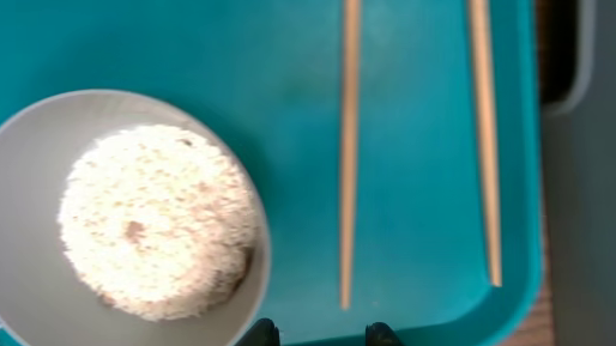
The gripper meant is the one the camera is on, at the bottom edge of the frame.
Which way, and how far, should the hand shift sideways to be centered on the teal tray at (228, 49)? (Unit: millimeters)
44 millimeters to the left
wrist view, how much up or down to line the jaws with the teal tray? (Unit: millimeters)
56 millimeters up
How far in front of the tool tip does the teal tray sit along the tool axis, ignoring sideways offset? (Unit: millimeters)
123 millimeters
